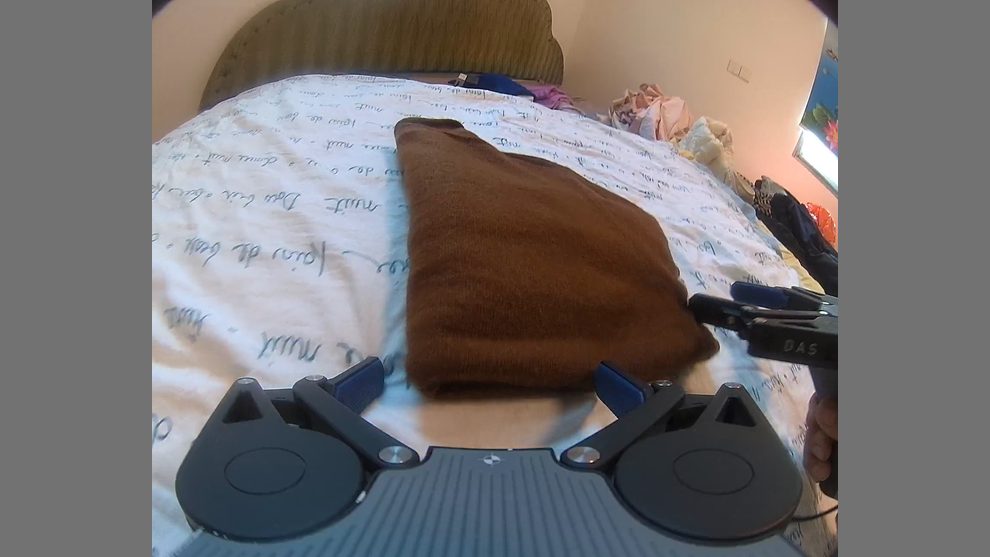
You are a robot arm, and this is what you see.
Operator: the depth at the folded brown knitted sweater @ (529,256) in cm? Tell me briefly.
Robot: Looks like 17.4cm.
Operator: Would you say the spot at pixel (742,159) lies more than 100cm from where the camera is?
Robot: Yes
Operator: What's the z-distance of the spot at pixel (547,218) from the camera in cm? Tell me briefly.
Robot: About 20.3cm from the camera.
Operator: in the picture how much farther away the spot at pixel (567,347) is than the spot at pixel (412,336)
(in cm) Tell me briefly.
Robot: Estimated 2.1cm.
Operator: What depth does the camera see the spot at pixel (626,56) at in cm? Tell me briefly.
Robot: Depth: 159.9cm.
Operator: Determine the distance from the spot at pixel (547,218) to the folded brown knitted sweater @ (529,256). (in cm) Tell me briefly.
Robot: Best guess: 4.3cm.
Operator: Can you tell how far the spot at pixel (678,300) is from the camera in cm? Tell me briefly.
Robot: 19.1cm from the camera.
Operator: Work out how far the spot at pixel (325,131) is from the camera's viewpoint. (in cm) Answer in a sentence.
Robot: The camera is 31.5cm from the spot at pixel (325,131).
